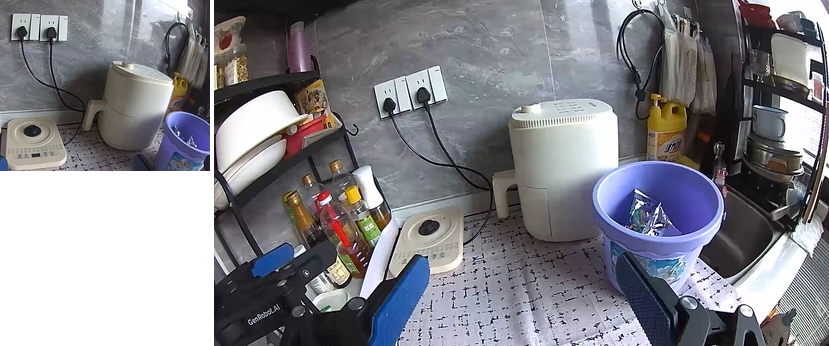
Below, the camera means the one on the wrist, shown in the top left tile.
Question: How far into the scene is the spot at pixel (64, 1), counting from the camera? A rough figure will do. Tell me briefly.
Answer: Around 45 centimeters.

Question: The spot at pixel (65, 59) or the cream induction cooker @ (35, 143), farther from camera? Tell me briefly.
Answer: It would be the spot at pixel (65, 59).

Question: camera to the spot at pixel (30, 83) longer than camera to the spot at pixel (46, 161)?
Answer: Yes.

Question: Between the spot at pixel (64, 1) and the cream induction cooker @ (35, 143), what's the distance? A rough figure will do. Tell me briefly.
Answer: It's about 45 centimeters.

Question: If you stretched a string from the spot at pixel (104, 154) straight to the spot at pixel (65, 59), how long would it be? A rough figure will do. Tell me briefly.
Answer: My estimate is 34 centimeters.

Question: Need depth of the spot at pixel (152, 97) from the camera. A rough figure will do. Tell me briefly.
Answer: I'd say 43 centimeters.

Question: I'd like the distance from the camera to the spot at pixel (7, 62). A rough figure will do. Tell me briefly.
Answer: About 43 centimeters from the camera.

